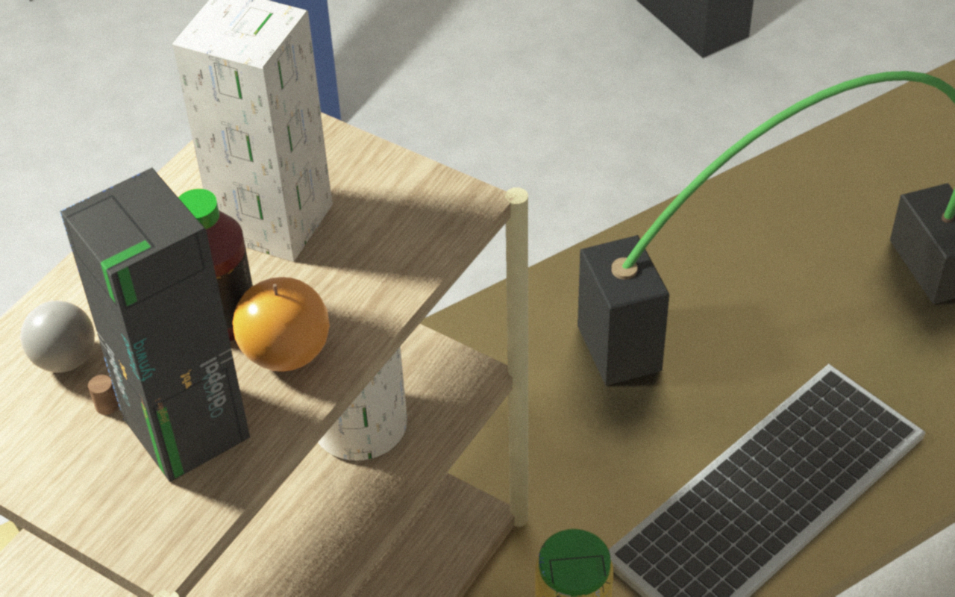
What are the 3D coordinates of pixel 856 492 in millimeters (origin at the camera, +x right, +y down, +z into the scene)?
(389, 200, 1670)

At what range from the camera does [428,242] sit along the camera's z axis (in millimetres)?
1293

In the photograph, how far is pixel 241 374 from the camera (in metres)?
1.21

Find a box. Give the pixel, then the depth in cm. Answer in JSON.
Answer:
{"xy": [159, 320], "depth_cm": 103.2}

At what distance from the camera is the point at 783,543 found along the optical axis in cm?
162.7

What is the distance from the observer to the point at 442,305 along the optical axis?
289.2cm

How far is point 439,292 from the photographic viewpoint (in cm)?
126.9

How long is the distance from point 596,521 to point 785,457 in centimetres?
21.1

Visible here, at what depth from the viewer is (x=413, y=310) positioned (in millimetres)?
1245

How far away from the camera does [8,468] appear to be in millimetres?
1155

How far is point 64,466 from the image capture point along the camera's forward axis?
115.4 cm

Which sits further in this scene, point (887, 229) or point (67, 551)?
point (887, 229)

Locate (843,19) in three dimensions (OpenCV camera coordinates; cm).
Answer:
(76.6, -58.5, 339.8)

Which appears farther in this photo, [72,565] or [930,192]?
[930,192]

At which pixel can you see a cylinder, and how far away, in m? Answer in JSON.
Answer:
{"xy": [103, 395], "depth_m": 1.168}

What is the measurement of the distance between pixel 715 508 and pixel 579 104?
5.551 ft

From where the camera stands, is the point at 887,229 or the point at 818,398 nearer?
the point at 818,398

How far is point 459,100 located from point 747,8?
0.61 meters

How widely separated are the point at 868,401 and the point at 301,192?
2.516 feet
